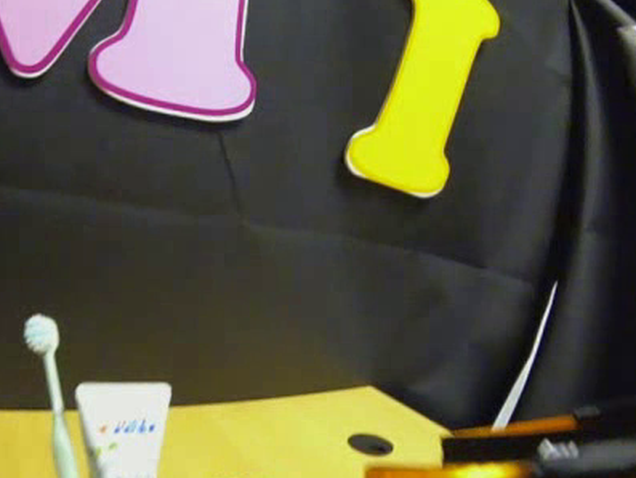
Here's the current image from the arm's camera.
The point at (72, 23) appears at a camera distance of 307 mm.
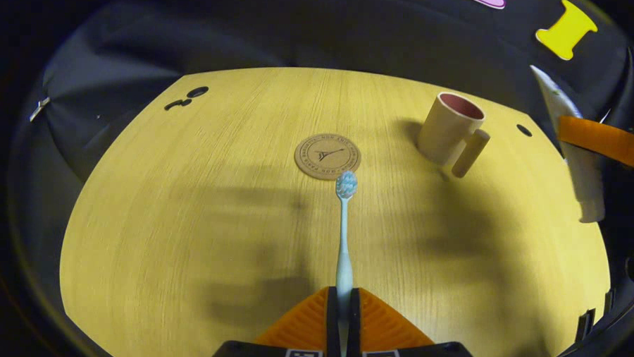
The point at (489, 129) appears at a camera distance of 401 mm.
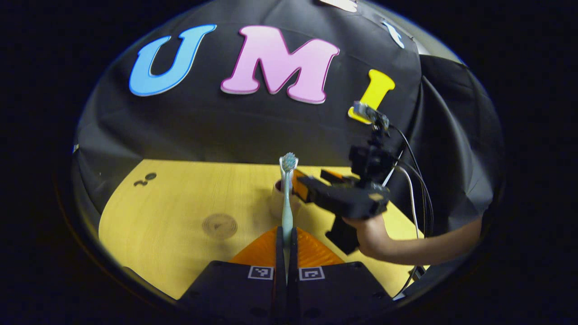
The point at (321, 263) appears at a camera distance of 72 mm.
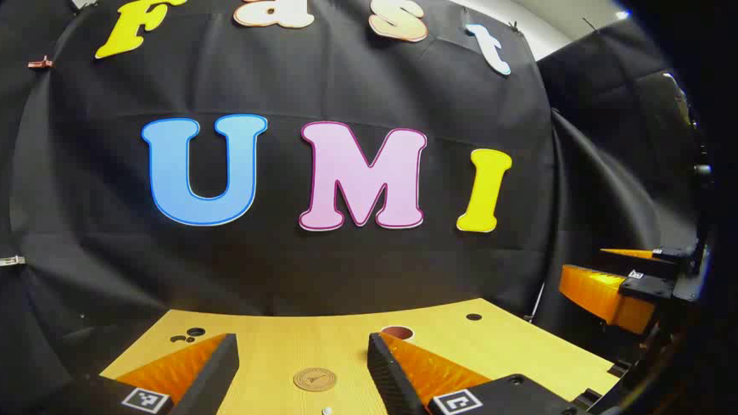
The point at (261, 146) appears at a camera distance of 619 mm.
